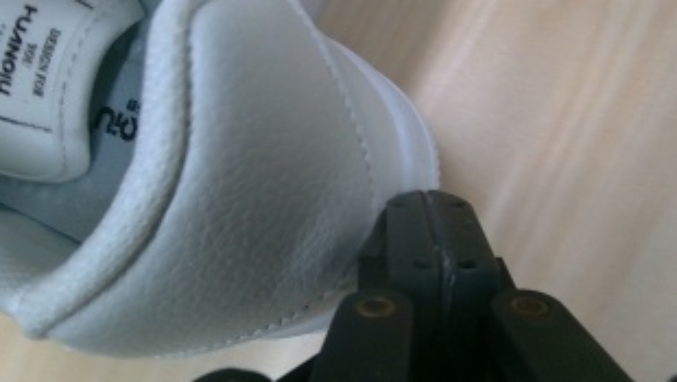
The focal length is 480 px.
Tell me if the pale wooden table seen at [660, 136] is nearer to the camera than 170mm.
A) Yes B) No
A
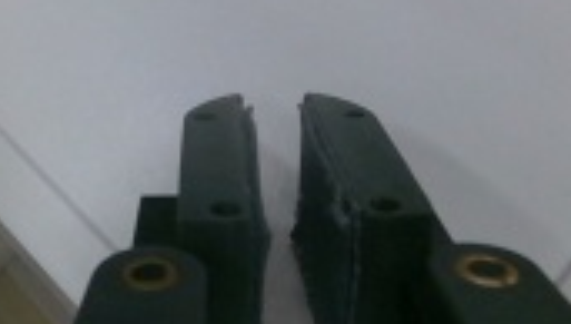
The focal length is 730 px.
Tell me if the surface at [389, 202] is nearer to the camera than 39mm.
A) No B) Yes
A
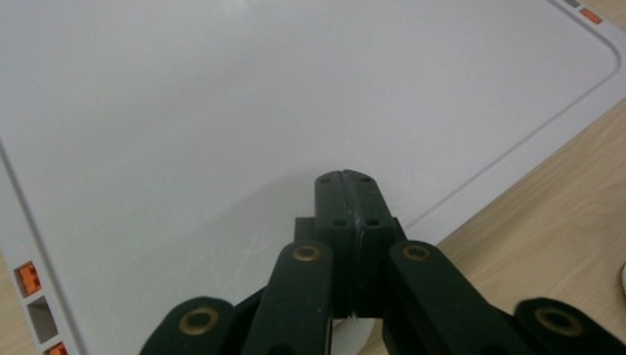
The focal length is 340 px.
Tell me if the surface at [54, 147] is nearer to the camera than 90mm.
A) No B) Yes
A
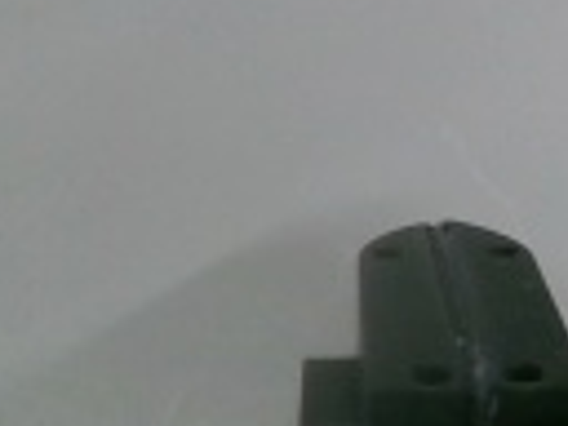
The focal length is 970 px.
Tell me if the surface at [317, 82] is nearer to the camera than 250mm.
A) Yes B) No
A
